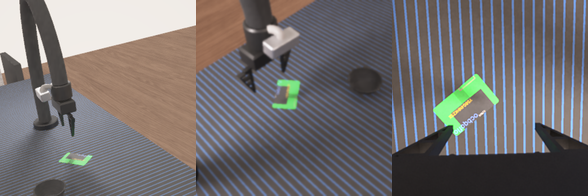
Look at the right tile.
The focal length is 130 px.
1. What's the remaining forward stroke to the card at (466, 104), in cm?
7.3 cm ahead.
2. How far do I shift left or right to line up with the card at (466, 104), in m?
Maybe 0.042 m left.
